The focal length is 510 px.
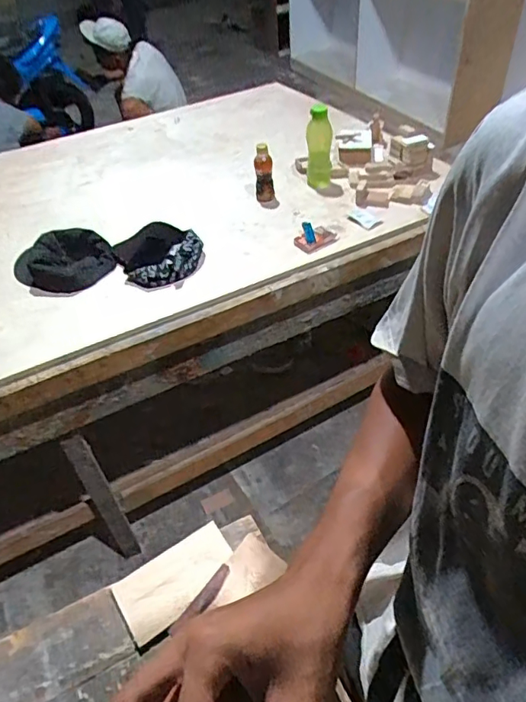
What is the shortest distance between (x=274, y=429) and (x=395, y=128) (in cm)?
96.9

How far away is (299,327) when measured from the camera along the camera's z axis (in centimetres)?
129.2

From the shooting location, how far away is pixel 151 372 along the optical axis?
112.6cm

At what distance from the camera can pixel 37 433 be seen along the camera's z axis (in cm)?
108.6

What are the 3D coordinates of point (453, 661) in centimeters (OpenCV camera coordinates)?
(12.2, 19.9, 32.6)

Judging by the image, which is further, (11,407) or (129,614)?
(11,407)

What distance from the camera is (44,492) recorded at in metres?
1.571

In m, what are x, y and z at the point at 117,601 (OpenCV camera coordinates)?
(-0.183, 0.313, 0.638)

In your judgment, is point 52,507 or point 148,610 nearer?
point 148,610

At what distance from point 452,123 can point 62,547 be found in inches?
99.42

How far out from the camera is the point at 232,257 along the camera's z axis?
1.218 meters

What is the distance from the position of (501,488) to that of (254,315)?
3.037ft

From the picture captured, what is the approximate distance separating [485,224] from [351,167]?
4.024 feet

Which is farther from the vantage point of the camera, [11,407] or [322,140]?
[322,140]

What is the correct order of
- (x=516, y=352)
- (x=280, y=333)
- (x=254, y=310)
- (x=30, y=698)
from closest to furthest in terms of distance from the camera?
1. (x=516, y=352)
2. (x=30, y=698)
3. (x=254, y=310)
4. (x=280, y=333)

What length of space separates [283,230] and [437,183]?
1.398 feet

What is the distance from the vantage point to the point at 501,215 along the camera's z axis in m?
0.259

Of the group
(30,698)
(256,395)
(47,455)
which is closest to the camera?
(30,698)

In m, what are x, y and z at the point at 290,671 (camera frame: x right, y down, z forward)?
(0.014, 0.163, 0.260)

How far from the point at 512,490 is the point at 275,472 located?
1.418 metres

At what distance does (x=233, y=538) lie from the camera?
2.262 ft

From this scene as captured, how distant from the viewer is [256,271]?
1.195 meters

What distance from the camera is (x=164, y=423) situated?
1794 mm
